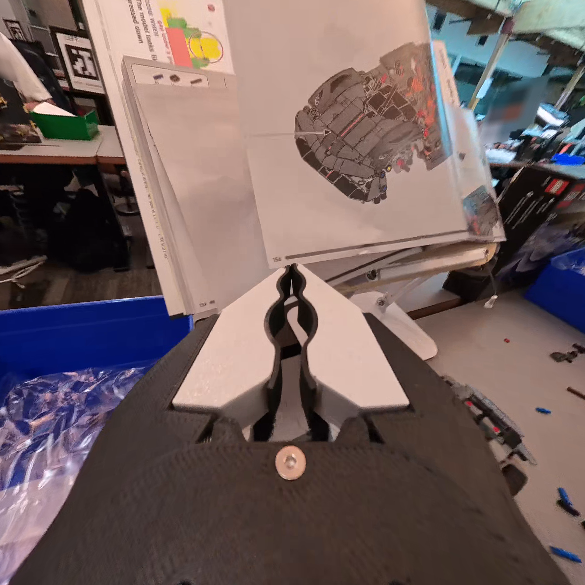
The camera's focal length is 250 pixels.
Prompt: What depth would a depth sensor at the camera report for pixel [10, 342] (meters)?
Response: Approximately 0.257 m

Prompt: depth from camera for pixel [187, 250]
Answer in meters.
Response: Approximately 0.198 m

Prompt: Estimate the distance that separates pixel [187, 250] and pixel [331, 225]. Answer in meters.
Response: Approximately 0.120 m

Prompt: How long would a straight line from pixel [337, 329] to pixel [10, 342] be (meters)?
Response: Approximately 0.356 m

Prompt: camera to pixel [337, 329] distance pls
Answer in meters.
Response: Approximately 0.087 m

